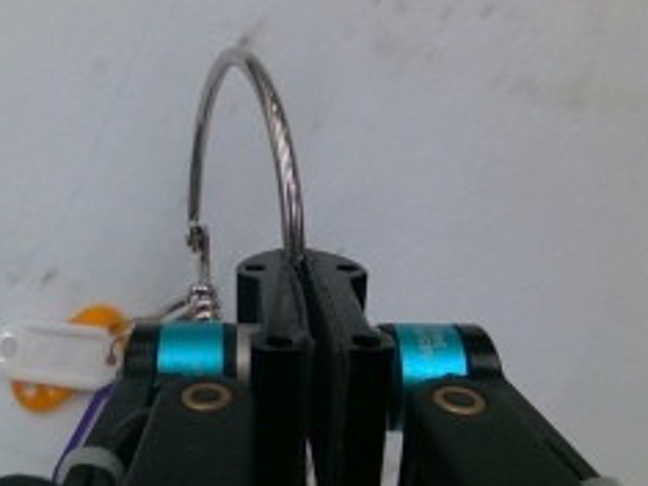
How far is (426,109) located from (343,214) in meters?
0.048

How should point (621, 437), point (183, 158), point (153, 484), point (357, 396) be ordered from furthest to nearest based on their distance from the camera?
point (183, 158)
point (621, 437)
point (357, 396)
point (153, 484)

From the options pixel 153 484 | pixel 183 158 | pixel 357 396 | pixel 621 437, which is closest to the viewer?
pixel 153 484

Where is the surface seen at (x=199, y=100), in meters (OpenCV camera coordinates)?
(-0.047, -0.053, 0.222)

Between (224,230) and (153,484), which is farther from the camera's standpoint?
(224,230)

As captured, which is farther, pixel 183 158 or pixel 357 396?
pixel 183 158

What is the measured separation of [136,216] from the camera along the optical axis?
213 millimetres

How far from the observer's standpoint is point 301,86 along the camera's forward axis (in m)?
0.224

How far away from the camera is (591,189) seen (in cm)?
21.6

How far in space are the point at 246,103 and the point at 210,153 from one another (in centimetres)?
2.3

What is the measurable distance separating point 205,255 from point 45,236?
62 millimetres

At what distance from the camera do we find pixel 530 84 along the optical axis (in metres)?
0.224

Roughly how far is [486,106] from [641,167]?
5.4 cm

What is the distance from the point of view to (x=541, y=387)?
0.200 meters

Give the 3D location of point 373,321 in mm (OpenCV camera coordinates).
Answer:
(16, 27, 205)

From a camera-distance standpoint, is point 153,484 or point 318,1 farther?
point 318,1

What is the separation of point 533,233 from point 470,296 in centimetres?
3.0

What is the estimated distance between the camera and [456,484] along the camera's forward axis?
0.061m

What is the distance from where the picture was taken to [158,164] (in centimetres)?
21.8

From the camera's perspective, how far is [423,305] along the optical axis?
0.206 metres

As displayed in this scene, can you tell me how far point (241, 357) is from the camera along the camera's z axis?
0.081 m

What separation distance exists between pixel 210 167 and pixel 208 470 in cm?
17.1

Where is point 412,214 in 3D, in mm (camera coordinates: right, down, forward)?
(29, -10, 213)
